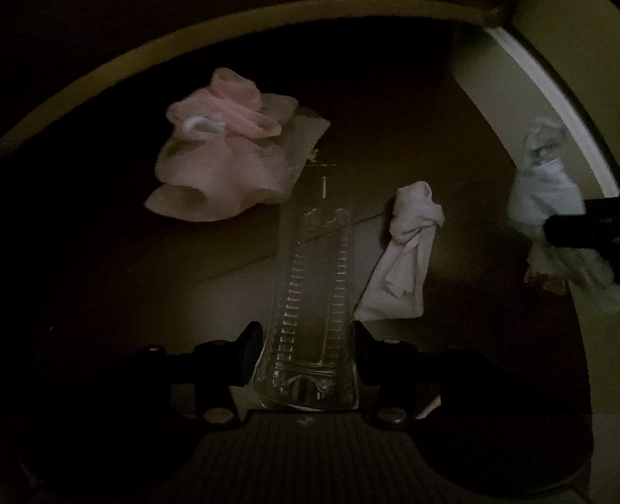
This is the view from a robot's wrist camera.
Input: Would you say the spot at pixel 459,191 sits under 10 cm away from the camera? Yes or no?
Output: no
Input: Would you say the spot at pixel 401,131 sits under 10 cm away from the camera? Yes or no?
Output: no
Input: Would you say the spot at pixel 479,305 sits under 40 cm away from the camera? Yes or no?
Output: yes
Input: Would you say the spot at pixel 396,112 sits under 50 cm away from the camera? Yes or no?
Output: yes
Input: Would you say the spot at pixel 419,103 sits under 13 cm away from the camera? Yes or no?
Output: no
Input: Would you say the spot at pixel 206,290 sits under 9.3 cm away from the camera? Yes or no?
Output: no
